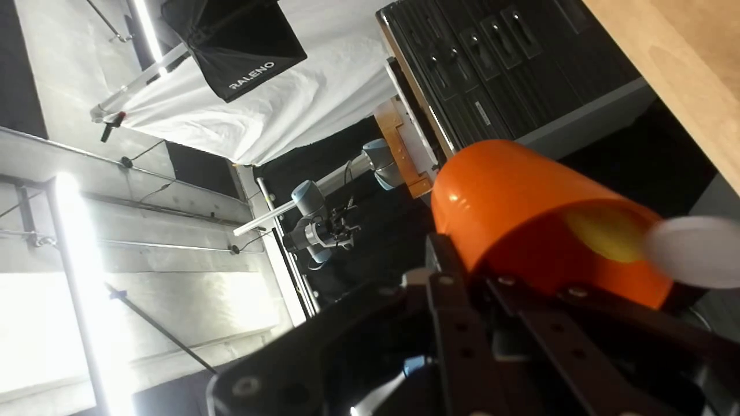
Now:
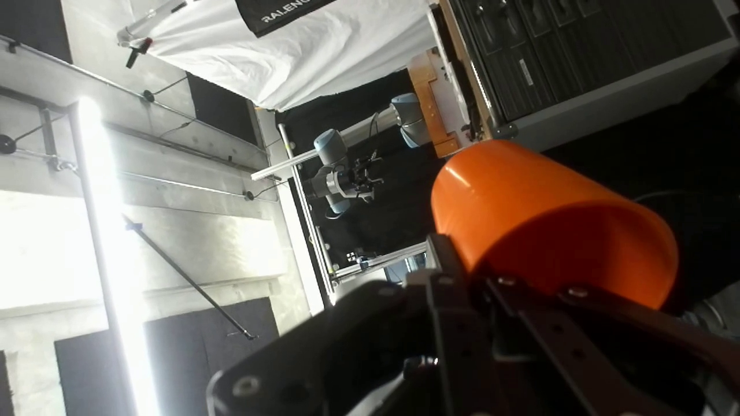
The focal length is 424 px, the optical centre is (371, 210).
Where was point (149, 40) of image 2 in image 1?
[122, 114]
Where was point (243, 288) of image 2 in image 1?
[235, 345]
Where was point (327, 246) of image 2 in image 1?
[316, 294]
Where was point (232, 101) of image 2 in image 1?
[210, 159]
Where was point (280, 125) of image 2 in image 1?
[258, 178]
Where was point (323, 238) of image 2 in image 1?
[311, 286]
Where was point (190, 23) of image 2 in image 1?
[162, 94]
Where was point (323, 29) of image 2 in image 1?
[291, 86]
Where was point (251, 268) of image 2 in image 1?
[242, 323]
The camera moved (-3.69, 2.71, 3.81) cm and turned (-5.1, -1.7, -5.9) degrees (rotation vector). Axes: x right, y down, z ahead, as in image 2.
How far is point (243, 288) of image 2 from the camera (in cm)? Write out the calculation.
In image 1: (235, 345)
Lens distortion: small
Without the rotation = (235, 345) rotated by (5.1, 1.7, 5.9) degrees = (241, 290)
Shift in x = 241 − 243 = -2 px, too small to triangulate
Estimated depth ≈ 421.1 cm
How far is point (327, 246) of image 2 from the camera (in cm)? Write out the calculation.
In image 1: (316, 294)
Lens distortion: small
Without the rotation = (316, 294) rotated by (5.1, 1.7, 5.9) degrees = (323, 250)
Shift in x = 323 − 327 = -4 px, too small to triangulate
Estimated depth ≈ 273.7 cm
